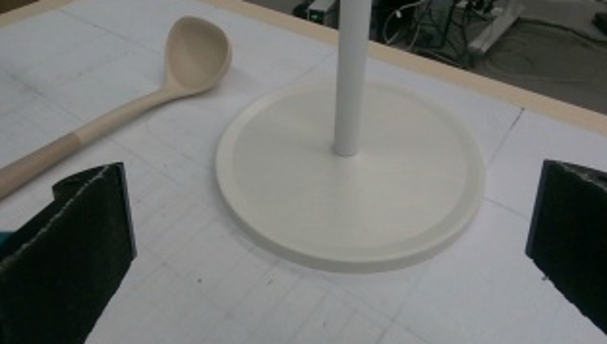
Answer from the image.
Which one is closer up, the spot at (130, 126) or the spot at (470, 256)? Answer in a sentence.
Pretty sure it's the spot at (470, 256).

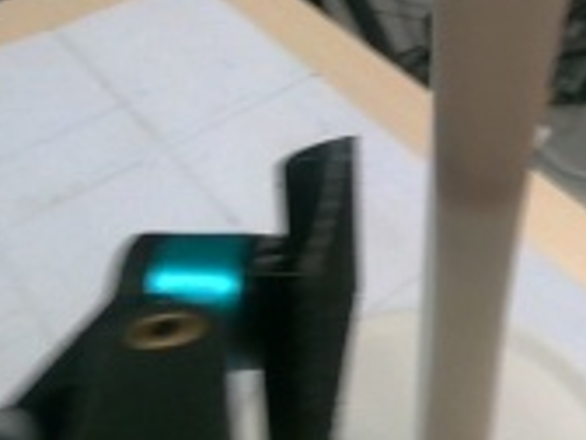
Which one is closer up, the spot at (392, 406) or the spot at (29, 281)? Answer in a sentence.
Pretty sure it's the spot at (392, 406).

